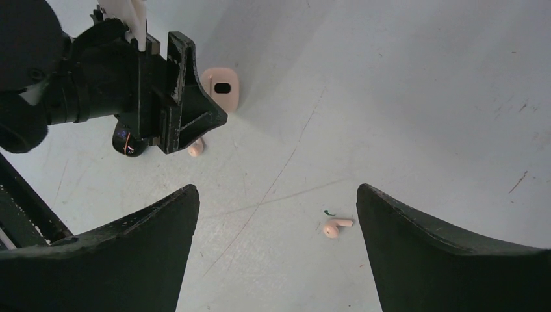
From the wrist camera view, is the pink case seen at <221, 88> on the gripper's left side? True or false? true
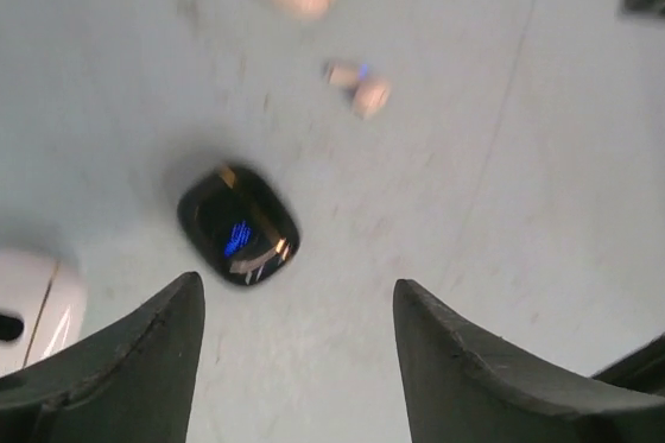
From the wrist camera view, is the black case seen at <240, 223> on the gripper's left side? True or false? true
